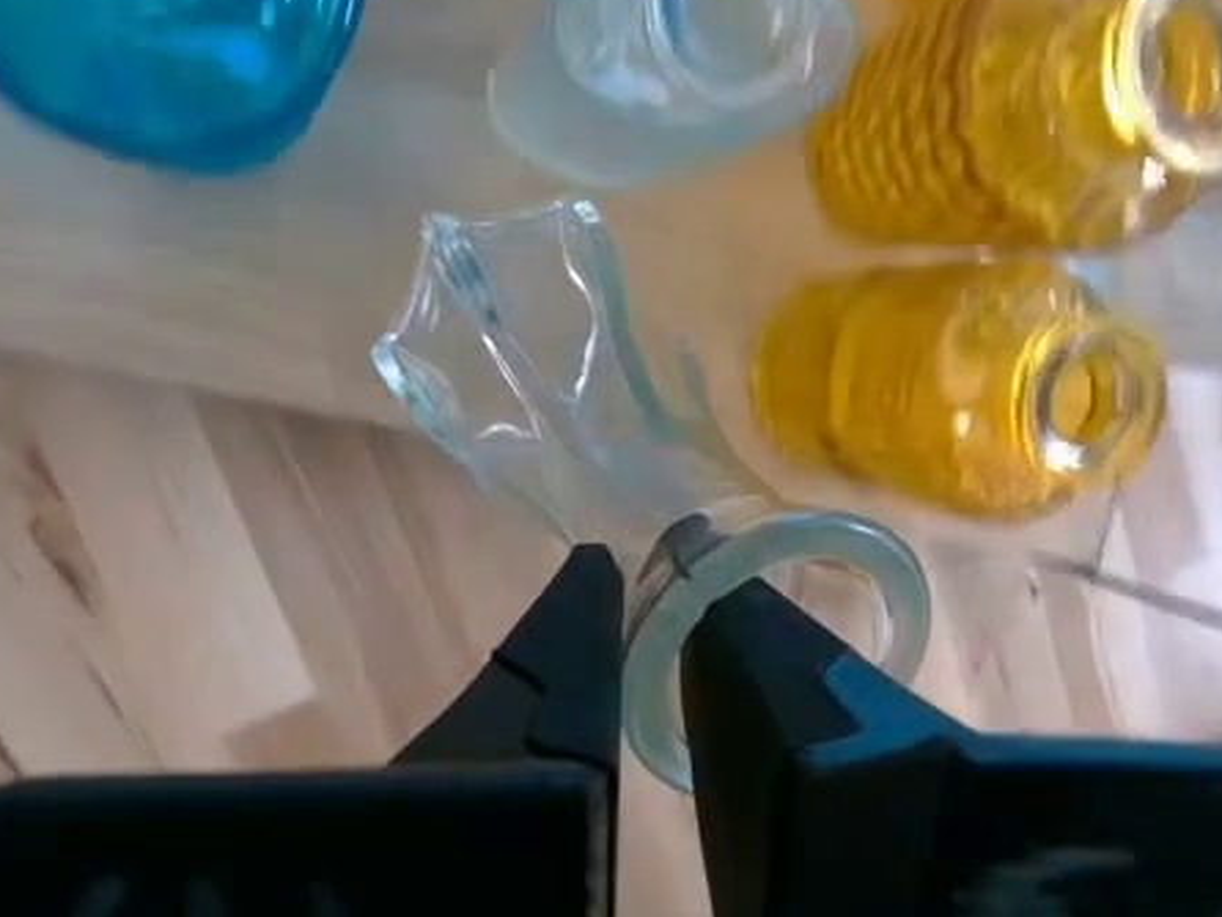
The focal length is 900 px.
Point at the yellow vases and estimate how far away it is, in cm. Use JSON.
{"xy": [959, 391], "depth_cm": 19.2}
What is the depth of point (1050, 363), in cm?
18.0
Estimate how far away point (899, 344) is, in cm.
21.0
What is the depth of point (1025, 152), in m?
0.186
